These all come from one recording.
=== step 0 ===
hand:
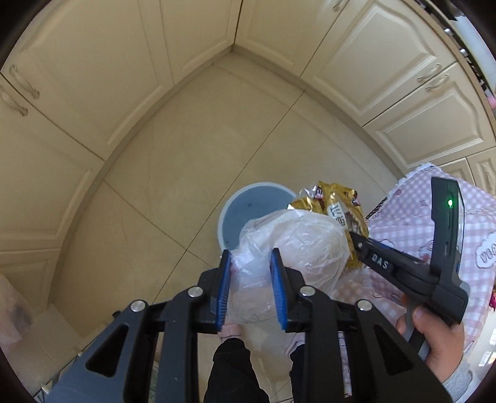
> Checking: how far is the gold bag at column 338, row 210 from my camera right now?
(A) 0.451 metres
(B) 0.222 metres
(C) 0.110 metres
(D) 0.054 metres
(B) 0.222 metres
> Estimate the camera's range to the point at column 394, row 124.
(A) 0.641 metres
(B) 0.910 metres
(A) 0.641 metres
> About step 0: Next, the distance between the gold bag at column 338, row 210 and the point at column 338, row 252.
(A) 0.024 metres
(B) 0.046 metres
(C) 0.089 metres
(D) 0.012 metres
(C) 0.089 metres
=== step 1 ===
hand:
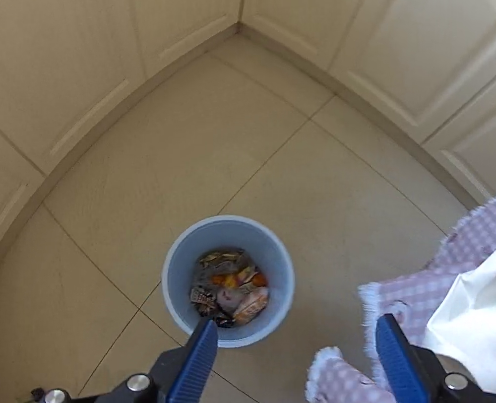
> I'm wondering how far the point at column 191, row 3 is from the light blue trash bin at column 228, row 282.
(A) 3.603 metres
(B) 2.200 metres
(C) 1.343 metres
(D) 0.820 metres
(D) 0.820 metres
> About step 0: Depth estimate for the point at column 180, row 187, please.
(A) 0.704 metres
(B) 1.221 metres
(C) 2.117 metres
(A) 0.704 metres
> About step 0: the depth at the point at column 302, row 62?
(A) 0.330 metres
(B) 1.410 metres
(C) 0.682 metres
(C) 0.682 metres
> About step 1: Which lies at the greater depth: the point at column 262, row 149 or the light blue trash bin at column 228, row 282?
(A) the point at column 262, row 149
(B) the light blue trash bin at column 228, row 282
(A) the point at column 262, row 149
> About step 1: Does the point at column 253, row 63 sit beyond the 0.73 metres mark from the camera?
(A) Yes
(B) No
(A) Yes
